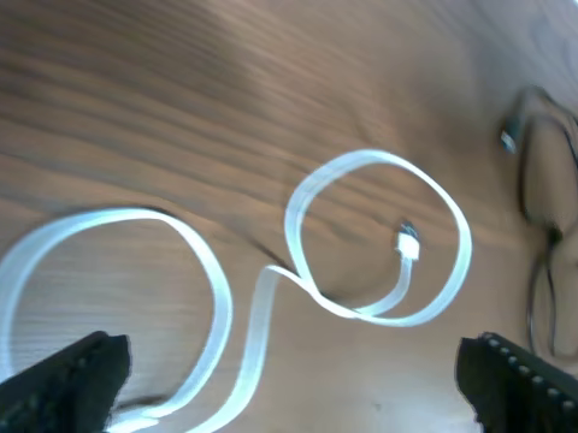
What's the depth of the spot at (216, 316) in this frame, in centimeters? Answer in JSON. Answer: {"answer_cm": 22.3}
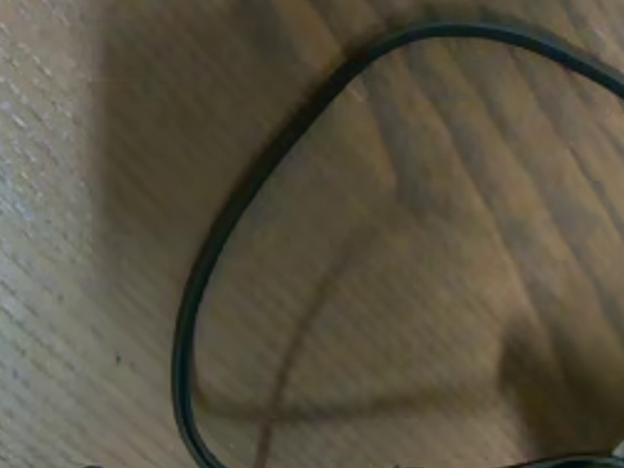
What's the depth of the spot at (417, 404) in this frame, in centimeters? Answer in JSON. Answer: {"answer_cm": 21.5}
